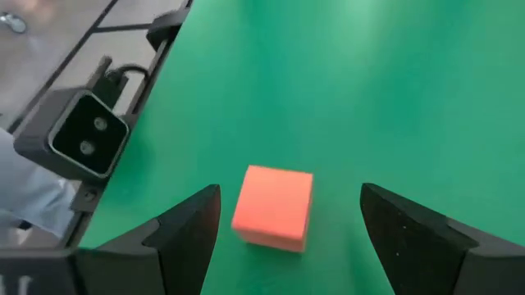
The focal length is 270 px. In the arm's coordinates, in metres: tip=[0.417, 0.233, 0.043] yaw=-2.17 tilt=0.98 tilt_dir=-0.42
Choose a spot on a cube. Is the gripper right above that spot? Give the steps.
Cube: at (272, 207)
Spot straight below the gripper: (296, 210)
Gap right in the image ≈ -0.010 m
Gap up in the image ≈ 0.003 m
Image right, in the arm's axes = (cos(yaw), sin(yaw)) = (cos(-2.17), sin(-2.17)) = (-0.564, -0.826)
Image up, in the arm's axes = (-sin(yaw), cos(yaw)) = (0.826, -0.564)
Move = gap right * image right + gap up * image up = -0.010 * (-0.564, -0.826) + 0.003 * (0.826, -0.564) = (0.008, 0.007) m
New position = tip + move = (0.417, 0.233) + (0.008, 0.007) = (0.425, 0.240) m
Length of the move = sqrt(0.008^2 + 0.007^2) = 0.011 m
Lined up (within 0.02 m)? 0.011 < 0.02, so yes
